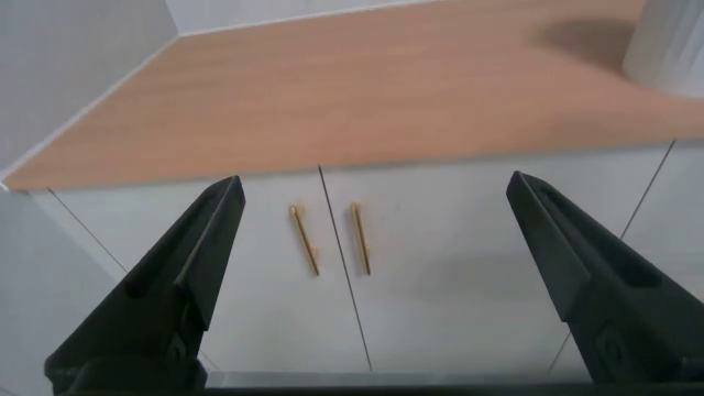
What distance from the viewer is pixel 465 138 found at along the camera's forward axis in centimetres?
40.0

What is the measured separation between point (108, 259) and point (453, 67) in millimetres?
645

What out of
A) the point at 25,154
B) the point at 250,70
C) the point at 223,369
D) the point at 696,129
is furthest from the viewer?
the point at 223,369

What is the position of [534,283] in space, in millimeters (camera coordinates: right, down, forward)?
(307, 135, 599)

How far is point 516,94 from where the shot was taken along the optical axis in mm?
461

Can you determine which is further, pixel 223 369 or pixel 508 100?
pixel 223 369

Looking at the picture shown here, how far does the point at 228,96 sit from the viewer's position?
0.576 meters

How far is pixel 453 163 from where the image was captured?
42.1 centimetres

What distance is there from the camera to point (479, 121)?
42.2 cm

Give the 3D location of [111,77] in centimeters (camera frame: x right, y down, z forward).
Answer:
(-46.3, -24.2, 68.8)

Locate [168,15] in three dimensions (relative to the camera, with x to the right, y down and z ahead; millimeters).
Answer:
(-446, -458, 871)

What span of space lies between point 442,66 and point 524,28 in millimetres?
217

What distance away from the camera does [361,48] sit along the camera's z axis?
66.1cm

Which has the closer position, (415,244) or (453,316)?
(415,244)

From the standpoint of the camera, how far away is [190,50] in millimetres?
809

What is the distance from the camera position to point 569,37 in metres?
0.582

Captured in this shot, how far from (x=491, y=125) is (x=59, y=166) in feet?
1.848

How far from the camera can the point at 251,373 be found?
41.49 inches

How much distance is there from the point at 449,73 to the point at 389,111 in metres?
0.139

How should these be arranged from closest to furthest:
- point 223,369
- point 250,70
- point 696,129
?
1. point 696,129
2. point 250,70
3. point 223,369

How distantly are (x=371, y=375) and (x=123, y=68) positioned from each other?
0.930 meters

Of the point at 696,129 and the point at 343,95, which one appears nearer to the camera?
the point at 696,129

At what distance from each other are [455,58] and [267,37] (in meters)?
0.442
